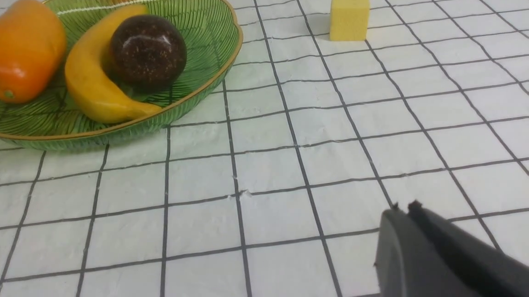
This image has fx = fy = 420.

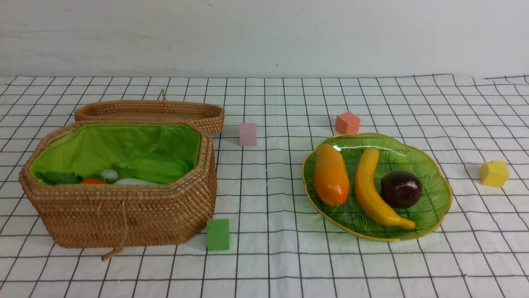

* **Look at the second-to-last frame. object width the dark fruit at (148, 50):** 61 millimeters
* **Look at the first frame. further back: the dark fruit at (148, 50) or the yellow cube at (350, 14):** The yellow cube
